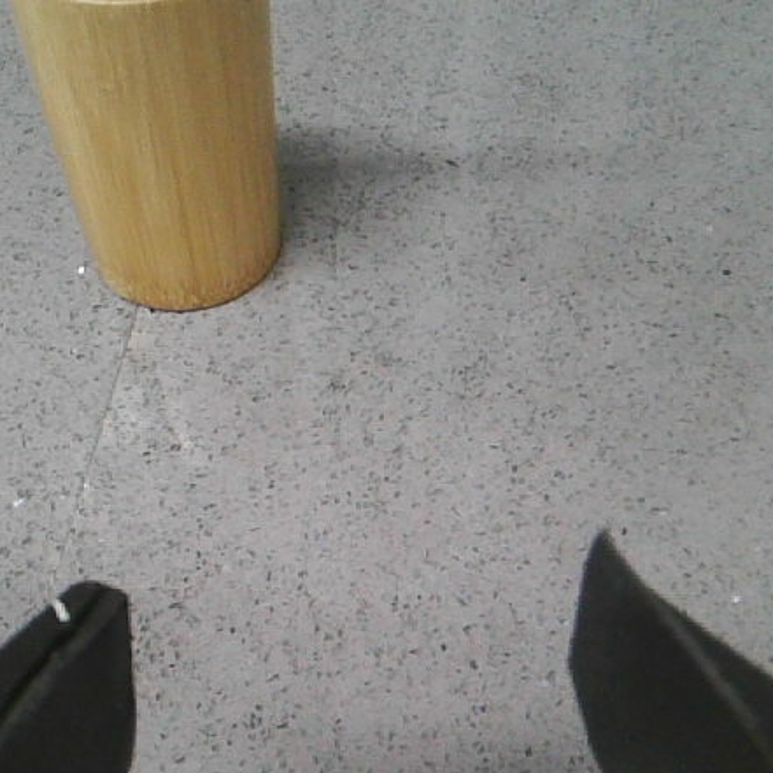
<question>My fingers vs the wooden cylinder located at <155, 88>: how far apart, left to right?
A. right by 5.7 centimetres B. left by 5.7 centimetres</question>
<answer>B</answer>
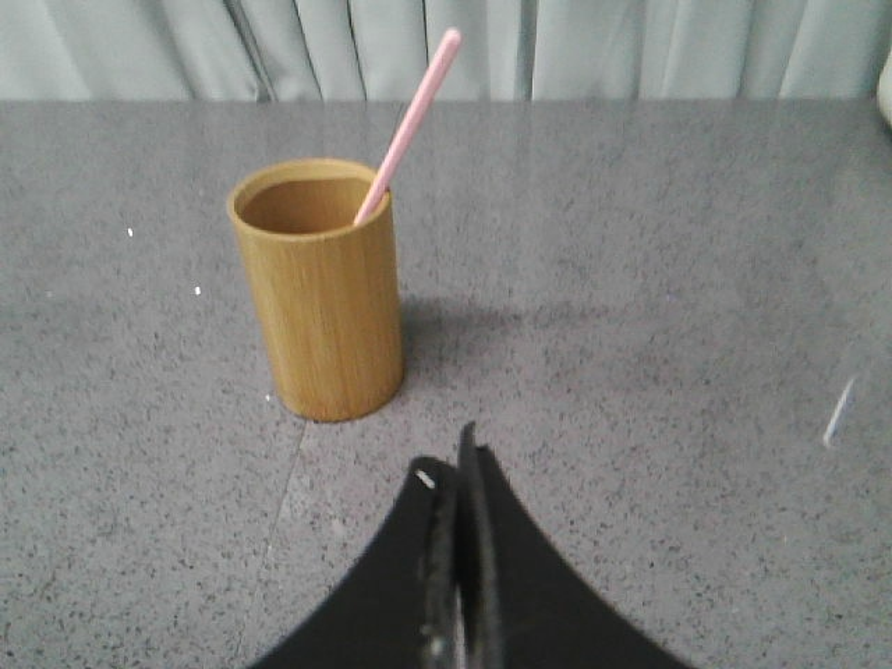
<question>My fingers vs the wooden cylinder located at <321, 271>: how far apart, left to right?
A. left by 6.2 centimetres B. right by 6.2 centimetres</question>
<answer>A</answer>
